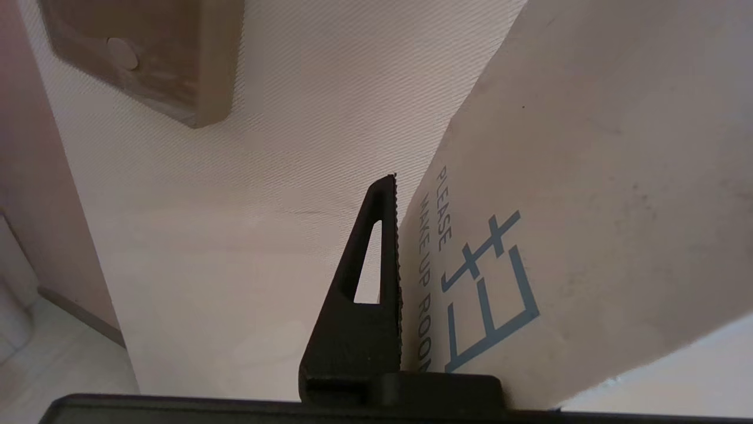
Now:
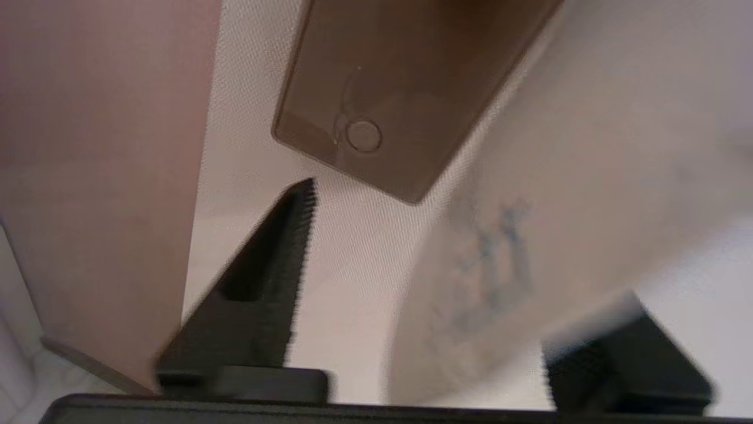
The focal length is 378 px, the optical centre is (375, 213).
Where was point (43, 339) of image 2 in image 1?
[39, 288]
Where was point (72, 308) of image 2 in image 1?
[57, 261]
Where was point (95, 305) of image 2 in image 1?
[74, 259]
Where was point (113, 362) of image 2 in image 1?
[103, 314]
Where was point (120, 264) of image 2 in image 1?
[82, 218]
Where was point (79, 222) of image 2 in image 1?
[39, 176]
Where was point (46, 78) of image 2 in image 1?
out of view
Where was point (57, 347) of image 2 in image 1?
[57, 298]
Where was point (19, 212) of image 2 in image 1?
out of view
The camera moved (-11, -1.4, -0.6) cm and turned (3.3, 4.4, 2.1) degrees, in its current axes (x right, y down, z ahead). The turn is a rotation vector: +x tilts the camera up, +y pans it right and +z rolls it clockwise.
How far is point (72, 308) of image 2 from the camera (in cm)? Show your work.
In image 1: (57, 261)
Lens distortion: small
Without the rotation = (57, 261) rotated by (-3.3, -4.4, -2.1) degrees = (3, 301)
Parallax in x = 3 - 72 = -69 px
Pixels from centre = 3 - 375 = -372 px
Depth = (focal length * move right - pixels from centre * move ahead) / parallax = (378 * (-11) - (-372) * (-0.6)) / (-69) = (-4158 - 223.2) / (-69) = -4381.2 / (-69) = 63.5 cm
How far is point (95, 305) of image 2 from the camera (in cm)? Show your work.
In image 1: (74, 259)
Lens distortion: small
Without the rotation = (74, 259) rotated by (-3.3, -4.4, -2.1) degrees = (22, 298)
Parallax in x = 22 - 95 = -73 px
Pixels from centre = 22 - 375 = -353 px
Depth = (focal length * move right - pixels from centre * move ahead) / parallax = (378 * (-11) - (-353) * (-0.6)) / (-73) = (-4158 - 211.8) / (-73) = -4369.8 / (-73) = 59.9 cm
